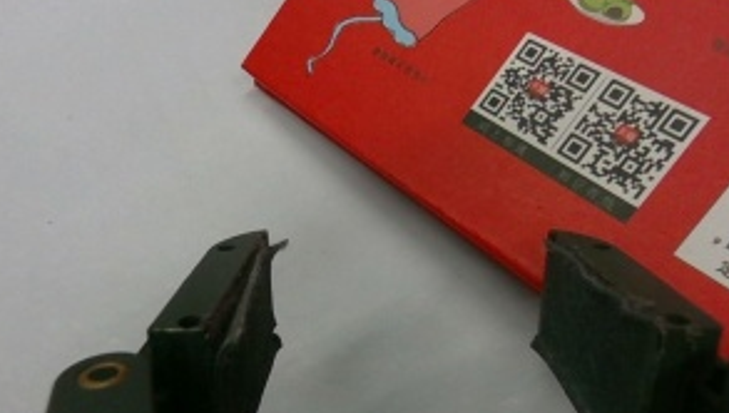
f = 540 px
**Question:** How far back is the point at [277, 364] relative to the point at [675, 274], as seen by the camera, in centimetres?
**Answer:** Something like 3.9cm.

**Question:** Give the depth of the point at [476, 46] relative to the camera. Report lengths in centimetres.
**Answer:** The point at [476, 46] sits about 12.2cm away.

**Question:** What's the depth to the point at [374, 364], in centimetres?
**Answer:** Around 12.2cm.

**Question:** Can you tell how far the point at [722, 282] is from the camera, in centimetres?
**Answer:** I'd say 8.4cm.

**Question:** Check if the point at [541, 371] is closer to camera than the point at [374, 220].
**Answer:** Yes.

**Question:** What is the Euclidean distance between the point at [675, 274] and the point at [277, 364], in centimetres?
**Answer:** Best guess: 8.5cm.

